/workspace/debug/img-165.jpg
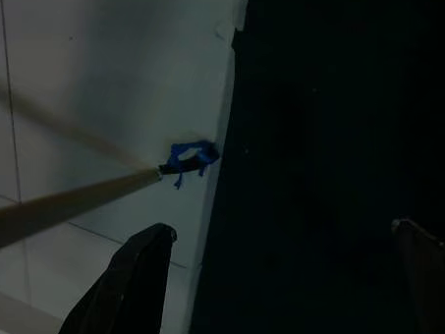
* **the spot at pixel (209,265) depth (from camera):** 87.4 centimeters.
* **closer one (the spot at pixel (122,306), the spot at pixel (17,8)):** The spot at pixel (122,306).
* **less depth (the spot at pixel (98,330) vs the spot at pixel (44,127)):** The spot at pixel (98,330).
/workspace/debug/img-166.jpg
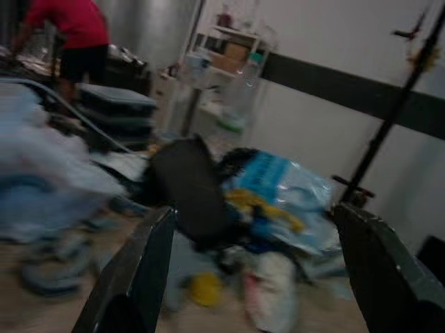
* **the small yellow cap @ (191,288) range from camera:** 29.3 centimeters.
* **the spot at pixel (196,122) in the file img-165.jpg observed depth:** 78.1 centimeters.
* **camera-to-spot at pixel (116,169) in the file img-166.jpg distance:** 43.4 centimeters.
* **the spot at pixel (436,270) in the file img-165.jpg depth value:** 9.0 centimeters.
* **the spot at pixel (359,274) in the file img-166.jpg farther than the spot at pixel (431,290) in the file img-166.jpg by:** 2.3 centimeters.
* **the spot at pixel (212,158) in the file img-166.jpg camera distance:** 43.5 centimeters.
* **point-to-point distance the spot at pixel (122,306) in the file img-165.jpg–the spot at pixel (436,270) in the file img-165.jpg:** 6.9 centimeters.
